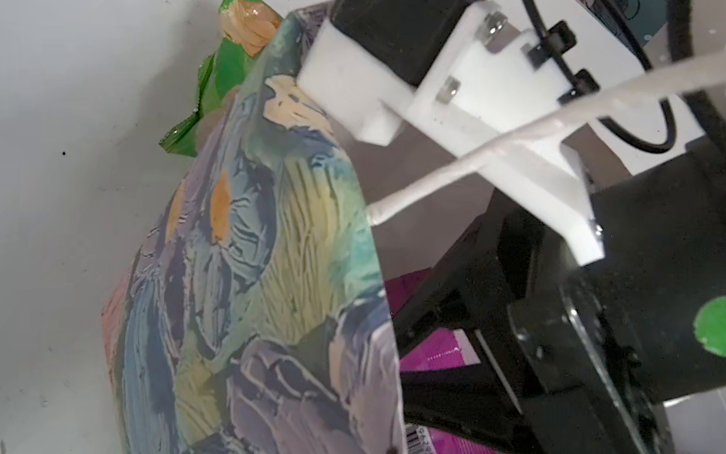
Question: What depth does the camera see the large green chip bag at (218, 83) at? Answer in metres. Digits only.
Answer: 0.368

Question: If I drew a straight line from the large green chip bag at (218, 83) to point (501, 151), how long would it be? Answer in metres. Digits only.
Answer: 0.288

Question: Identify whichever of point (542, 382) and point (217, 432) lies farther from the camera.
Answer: point (217, 432)

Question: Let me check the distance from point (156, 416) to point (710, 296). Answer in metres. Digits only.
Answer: 0.179

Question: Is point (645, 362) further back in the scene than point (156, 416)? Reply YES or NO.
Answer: NO

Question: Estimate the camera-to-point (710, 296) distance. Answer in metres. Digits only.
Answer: 0.114

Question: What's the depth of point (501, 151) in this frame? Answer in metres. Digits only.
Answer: 0.129

